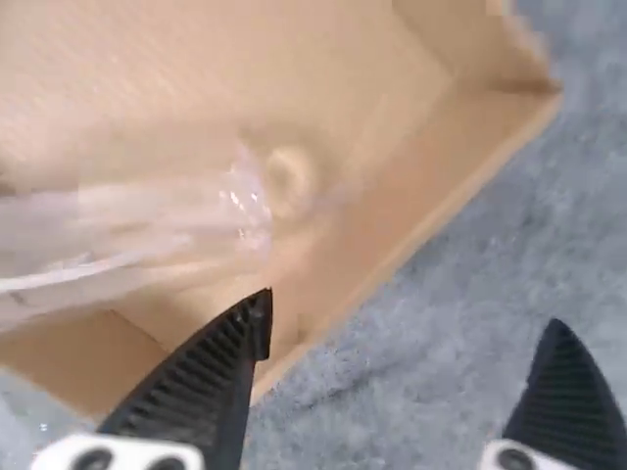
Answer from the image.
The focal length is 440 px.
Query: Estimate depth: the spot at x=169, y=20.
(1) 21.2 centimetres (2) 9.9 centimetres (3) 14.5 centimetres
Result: (3) 14.5 centimetres
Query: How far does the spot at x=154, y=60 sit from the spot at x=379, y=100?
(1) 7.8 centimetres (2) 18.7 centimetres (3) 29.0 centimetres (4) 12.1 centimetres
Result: (1) 7.8 centimetres
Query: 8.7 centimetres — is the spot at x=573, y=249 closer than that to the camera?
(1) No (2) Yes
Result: (1) No
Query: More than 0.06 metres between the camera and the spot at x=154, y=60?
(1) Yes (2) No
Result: (1) Yes
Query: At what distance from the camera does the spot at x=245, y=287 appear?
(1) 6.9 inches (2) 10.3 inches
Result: (1) 6.9 inches
